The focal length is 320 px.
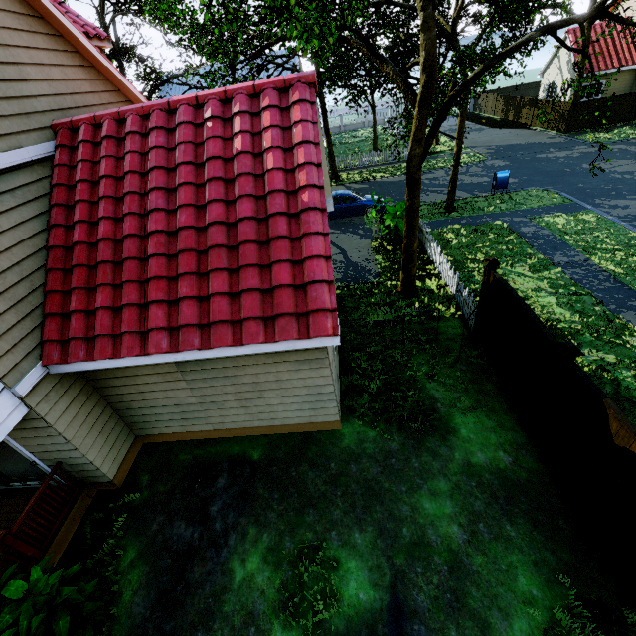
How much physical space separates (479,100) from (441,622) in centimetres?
5220

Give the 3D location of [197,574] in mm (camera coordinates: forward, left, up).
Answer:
(5582, 2119, -4509)

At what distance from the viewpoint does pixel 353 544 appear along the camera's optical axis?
558 cm

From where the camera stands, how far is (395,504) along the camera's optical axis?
5.97m

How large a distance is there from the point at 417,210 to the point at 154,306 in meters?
7.40

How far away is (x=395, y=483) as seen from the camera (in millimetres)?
6258

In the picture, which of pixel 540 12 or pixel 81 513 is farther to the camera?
pixel 540 12

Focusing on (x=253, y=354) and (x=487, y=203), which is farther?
(x=487, y=203)

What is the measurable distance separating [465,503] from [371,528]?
1.76m

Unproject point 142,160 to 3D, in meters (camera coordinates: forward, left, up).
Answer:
(6.01, 3.31, 2.98)

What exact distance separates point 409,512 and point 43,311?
7587 millimetres

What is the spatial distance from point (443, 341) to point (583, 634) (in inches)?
239

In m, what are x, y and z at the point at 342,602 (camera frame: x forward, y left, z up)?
(4.98, -0.38, -4.46)

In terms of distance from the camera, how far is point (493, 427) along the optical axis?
269 inches

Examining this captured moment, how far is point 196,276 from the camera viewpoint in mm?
5453

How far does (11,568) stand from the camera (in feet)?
15.1

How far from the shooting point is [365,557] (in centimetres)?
539

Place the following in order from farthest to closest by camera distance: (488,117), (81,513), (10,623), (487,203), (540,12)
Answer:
(488,117) > (487,203) > (540,12) > (81,513) > (10,623)

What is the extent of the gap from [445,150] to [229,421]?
30.1m

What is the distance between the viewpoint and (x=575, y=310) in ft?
30.9

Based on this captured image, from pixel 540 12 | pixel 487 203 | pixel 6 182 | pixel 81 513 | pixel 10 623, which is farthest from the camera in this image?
pixel 487 203

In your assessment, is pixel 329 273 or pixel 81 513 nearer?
pixel 329 273

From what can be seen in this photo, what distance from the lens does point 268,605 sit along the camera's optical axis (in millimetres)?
5098
